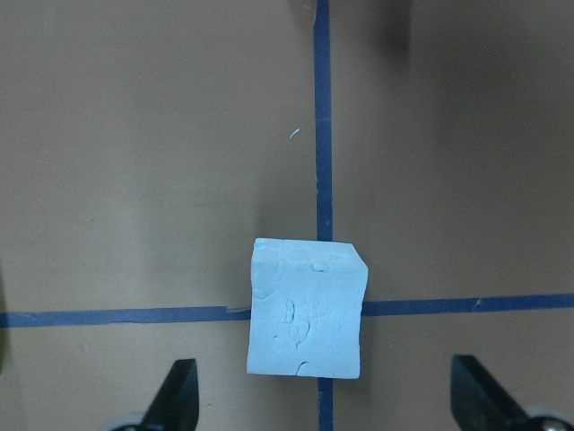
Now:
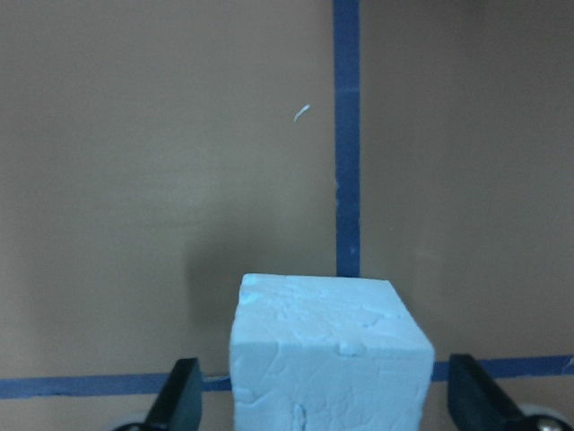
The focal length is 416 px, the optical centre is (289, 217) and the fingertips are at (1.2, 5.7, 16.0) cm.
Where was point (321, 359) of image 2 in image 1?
[303, 273]
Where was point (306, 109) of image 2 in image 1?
[297, 131]
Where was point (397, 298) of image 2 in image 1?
[354, 251]
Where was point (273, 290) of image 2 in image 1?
[275, 245]
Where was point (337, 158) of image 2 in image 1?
[317, 162]
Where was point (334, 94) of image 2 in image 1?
[315, 122]
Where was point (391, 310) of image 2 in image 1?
[348, 255]
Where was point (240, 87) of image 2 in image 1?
[256, 117]
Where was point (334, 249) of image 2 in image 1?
[315, 222]
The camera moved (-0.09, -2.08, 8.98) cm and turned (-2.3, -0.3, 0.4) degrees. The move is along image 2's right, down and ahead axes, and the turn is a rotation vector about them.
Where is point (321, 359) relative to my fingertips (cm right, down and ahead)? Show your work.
Match in image 1: (303, 273)
Lens distortion: small
Corrected for the turn = (303, 273) rotated by (2.3, 0.3, -0.4) degrees = (305, 256)
Parallax in y = 256 - 359 = -103 px
Pixels from centre = 256 - 217 = 39 px
Depth = (focal length * move down - pixels from centre * move ahead) / parallax = (416 * (-2.08) - 39 * 8.98) / (-103) = (-865.28 - 350.22) / (-103) = -1215.5 / (-103) = 11.8 cm
Right of the camera = (x - centre x) * depth / focal length = (321 - 289) * 11.8 / 416 = 0.9 cm
Down from the camera = (y - centre y) * depth / focal length = (359 - 217) * 11.8 / 416 = 4.0 cm
Offset = (right, down, depth) - fingertips = (0.9, 4.0, 11.8) - (1.2, 5.7, 16.0) = (-0.3, -1.7, -4.2) cm
Between the fingers? no
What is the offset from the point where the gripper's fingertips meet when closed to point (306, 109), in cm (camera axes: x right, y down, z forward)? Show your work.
Match in image 1: (297, 131)
Lens distortion: small
Corrected for the turn = (297, 131) rotated by (2.3, 0.3, -0.4) degrees = (299, 113)
Parallax in x = 299 - 306 = -7 px, too small to triangulate
Estimated depth: about 16.2 cm
Right of the camera = (x - centre x) * depth / focal length = (306 - 289) * 16.2 / 416 = 0.7 cm
Down from the camera = (y - centre y) * depth / focal length = (109 - 217) * 16.2 / 416 = -4.2 cm
Offset = (right, down, depth) - fingertips = (0.7, -4.2, 16.2) - (1.2, 5.7, 16.0) = (-0.5, -9.9, 0.2) cm
Between the fingers? no
